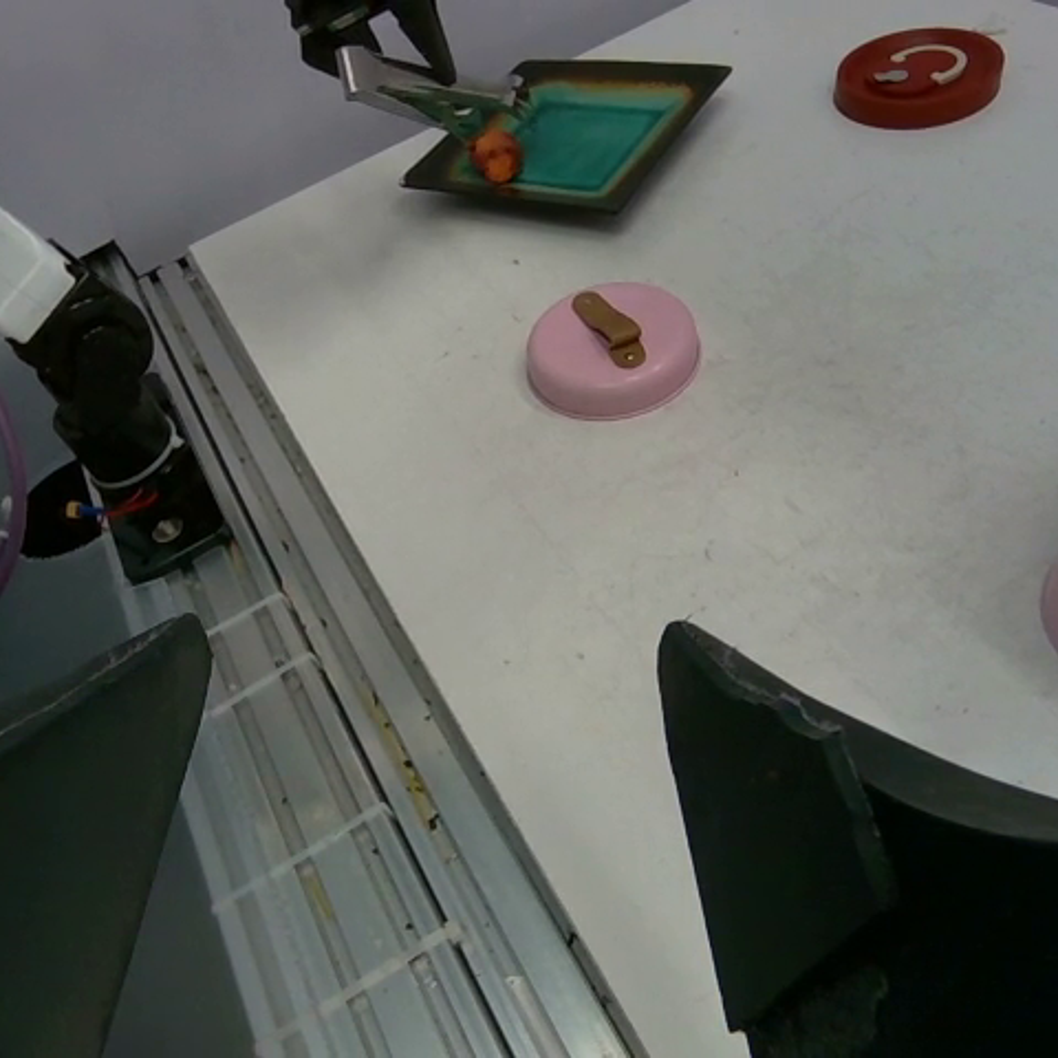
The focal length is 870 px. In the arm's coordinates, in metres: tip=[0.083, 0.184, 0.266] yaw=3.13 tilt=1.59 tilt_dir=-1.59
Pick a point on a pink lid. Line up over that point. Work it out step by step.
Pink lid: at (578, 375)
Spot straight below the gripper: (602, 993)
Error right in the picture ≈ 0.021 m (measured parallel to the ground, though from here the point appears left of the landing spot)
Error up in the picture ≈ 0.331 m
Picture right, in the arm's axes = (cos(yaw), sin(yaw)) = (cos(3.13), sin(3.13)) = (-1.000, 0.012)
Picture up, in the arm's axes = (-sin(yaw), cos(yaw)) = (-0.012, -1.000)
Move = error right × picture right + error up × picture up = 0.021 × (-1.000, 0.012) + 0.331 × (-0.012, -1.000) = (-0.025, -0.331) m
Goal = tip + move = (0.083, 0.184) + (-0.025, -0.331) = (0.058, -0.147) m
Distance to move = √((-0.025)² + (-0.331)²) = 0.332 m
Lined up before the move (within 0.02 m)? 0.332 ≥ 0.02, so no
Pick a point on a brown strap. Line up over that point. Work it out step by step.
Brown strap: at (596, 314)
Spot straight below the gripper: (602, 993)
Error right in the picture ≈ 0.038 m
Error up in the picture ≈ 0.377 m
Picture right, in the arm's axes = (cos(yaw), sin(yaw)) = (cos(3.13), sin(3.13)) = (-1.000, 0.012)
Picture up, in the arm's axes = (-sin(yaw), cos(yaw)) = (-0.012, -1.000)
Move = error right × picture right + error up × picture up = 0.038 × (-1.000, 0.012) + 0.377 × (-0.012, -1.000) = (-0.043, -0.377) m
Goal = tip + move = (0.083, 0.184) + (-0.043, -0.377) = (0.040, -0.193) m
Distance to move = √((-0.043)² + (-0.377)²) = 0.379 m
Lined up before the move (within 0.02 m)? 0.379 ≥ 0.02, so no
